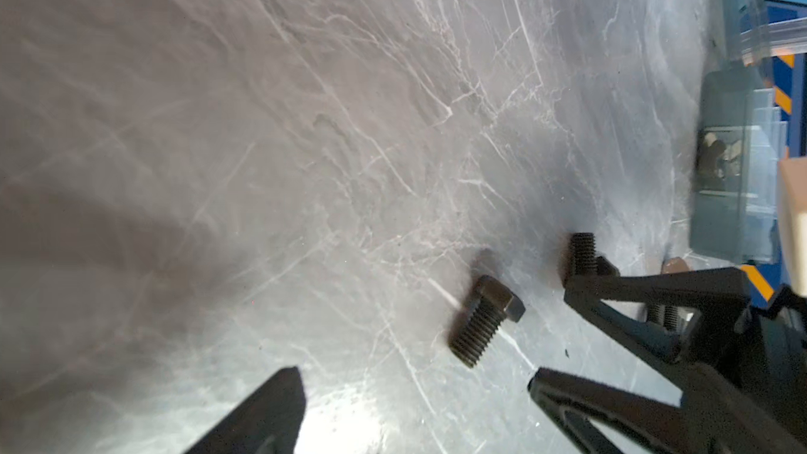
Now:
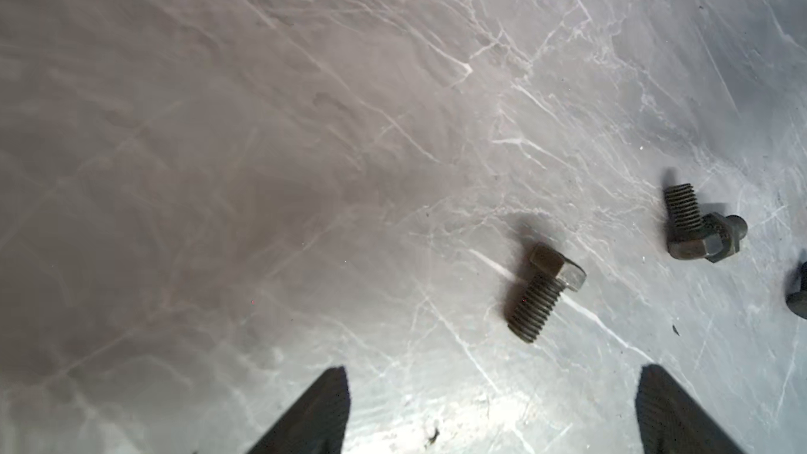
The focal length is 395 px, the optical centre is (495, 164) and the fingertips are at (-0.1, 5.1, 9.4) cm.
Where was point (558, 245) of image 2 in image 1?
[499, 278]
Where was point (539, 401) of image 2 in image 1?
[464, 421]
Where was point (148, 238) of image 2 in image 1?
[116, 251]
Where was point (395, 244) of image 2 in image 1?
[367, 271]
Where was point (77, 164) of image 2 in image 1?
[40, 159]
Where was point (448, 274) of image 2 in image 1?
[408, 302]
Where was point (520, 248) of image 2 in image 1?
[468, 280]
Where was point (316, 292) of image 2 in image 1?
[288, 319]
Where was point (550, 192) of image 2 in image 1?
[496, 230]
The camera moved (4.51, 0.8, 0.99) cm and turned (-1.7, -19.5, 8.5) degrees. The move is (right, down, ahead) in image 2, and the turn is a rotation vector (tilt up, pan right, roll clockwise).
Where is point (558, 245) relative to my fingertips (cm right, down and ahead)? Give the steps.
In image 1: (499, 278)
Lens distortion: small
With the camera's turn undone = (499, 278) rotated by (1.7, 19.5, -8.5) degrees = (656, 261)
Parallax in x = 656 − 558 = 98 px
Pixels from centre = 656 − 495 = 161 px
Depth = (focal length × move right − pixels from centre × move ahead) ÷ parallax = (395 × 4.51 − 161 × 0.99) ÷ 98 = (1781.45 − 159.39) ÷ 98 = 1622.06 ÷ 98 = 16.6 cm
Right of the camera ≈ 2.6 cm
Down from the camera ≈ 3.2 cm
From the fingertips = (right, down, depth) − fingertips = (2.6, 3.2, 16.6) − (-0.1, 5.1, 9.4) = (2.7, -1.9, 7.2) cm
Is that point where the fingertips would close? no
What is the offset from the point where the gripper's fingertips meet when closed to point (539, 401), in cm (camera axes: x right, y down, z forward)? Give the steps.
In image 1: (464, 421)
Lens distortion: small
With the camera's turn undone = (464, 421) rotated by (1.7, 19.5, -8.5) degrees = (639, 408)
Parallax in x = 639 − 539 = 100 px
Pixels from centre = 639 − 495 = 144 px
Depth = (focal length × move right − pixels from centre × move ahead) ÷ parallax = (395 × 4.51 − 144 × 0.99) ÷ 100 = (1781.45 − 142.56) ÷ 100 = 1638.89 ÷ 100 = 16.4 cm
Right of the camera ≈ 1.8 cm
Down from the camera ≈ 9.2 cm
From the fingertips = (right, down, depth) − fingertips = (1.8, 9.2, 16.4) − (-0.1, 5.1, 9.4) = (1.9, 4.1, 7.0) cm
Is that point where the fingertips would close? no
